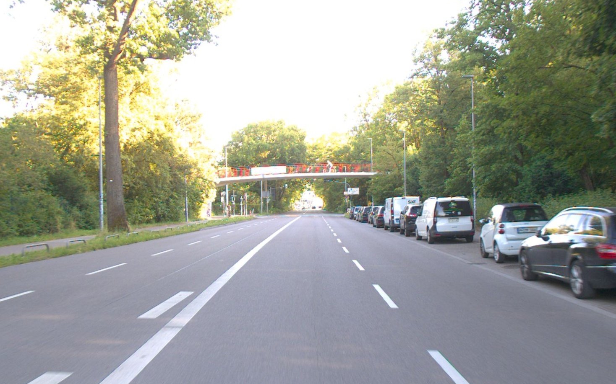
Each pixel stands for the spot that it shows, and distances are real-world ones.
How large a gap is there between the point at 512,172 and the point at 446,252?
15.5 metres

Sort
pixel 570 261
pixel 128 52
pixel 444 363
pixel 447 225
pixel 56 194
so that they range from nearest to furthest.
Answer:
pixel 444 363
pixel 570 261
pixel 447 225
pixel 128 52
pixel 56 194

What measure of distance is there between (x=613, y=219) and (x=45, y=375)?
9029mm

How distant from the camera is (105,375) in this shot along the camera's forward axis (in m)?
6.03

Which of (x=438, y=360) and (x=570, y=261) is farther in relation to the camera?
(x=570, y=261)

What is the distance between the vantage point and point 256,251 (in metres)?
21.8

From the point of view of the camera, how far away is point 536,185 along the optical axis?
30082 mm

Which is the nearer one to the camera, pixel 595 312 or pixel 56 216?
pixel 595 312

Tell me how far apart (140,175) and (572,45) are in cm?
3890

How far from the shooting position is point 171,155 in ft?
157

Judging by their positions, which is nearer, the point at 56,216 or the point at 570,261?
the point at 570,261

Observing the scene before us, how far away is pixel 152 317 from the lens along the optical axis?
9098 mm

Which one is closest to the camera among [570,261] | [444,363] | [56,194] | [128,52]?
[444,363]

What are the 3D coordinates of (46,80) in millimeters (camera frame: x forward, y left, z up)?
(48900, 18876, 7694)

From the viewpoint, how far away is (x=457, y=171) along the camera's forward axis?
47203mm

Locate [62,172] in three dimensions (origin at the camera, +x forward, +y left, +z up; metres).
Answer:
(38.33, 13.91, 1.06)

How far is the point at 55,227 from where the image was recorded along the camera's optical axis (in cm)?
3475

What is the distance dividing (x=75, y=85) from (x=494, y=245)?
131ft

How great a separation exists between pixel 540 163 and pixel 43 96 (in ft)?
119

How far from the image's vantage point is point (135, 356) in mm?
6762

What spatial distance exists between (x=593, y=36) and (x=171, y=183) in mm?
38148

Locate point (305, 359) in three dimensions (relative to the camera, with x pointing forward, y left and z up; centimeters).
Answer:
(671, 3, -160)

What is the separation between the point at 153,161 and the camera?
48.3m
